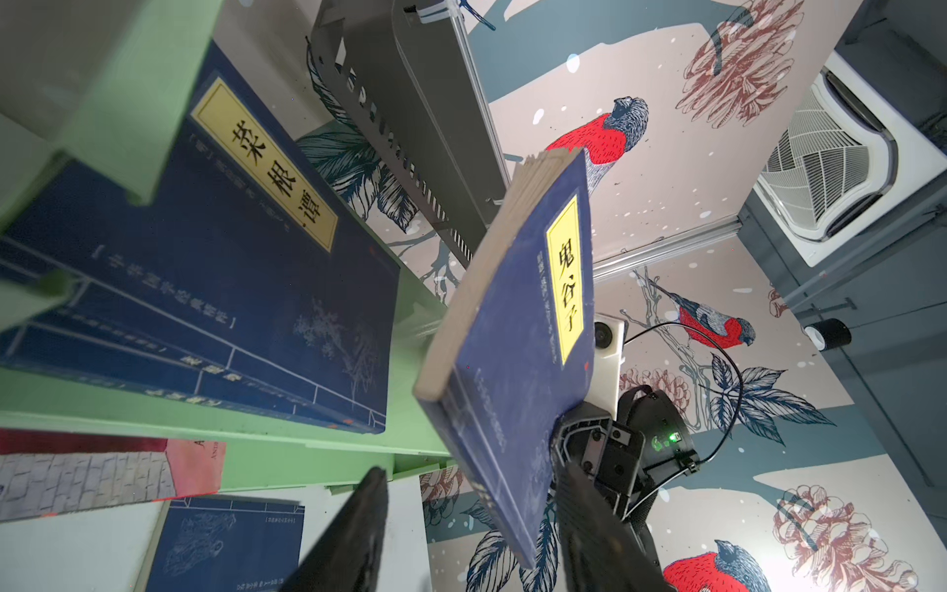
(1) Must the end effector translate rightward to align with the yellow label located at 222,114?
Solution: no
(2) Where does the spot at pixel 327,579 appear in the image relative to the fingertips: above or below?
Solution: below
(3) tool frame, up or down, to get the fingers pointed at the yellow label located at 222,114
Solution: up
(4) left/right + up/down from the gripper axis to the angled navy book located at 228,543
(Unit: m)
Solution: left 0.27 meters / down 0.32 meters
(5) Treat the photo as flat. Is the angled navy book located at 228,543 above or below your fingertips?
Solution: below
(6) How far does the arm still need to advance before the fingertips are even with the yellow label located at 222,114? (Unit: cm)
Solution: approximately 11 centimeters
